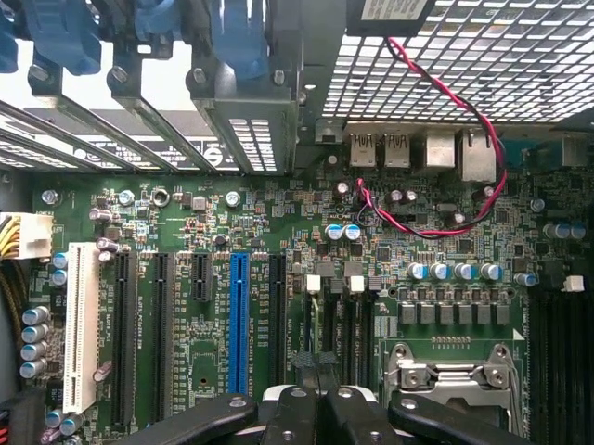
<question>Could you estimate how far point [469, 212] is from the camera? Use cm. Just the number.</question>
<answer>20.5</answer>
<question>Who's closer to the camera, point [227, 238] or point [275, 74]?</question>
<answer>point [275, 74]</answer>
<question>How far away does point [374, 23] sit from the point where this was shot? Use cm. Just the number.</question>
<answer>7.3</answer>
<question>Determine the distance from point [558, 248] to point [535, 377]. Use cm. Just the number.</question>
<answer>7.3</answer>
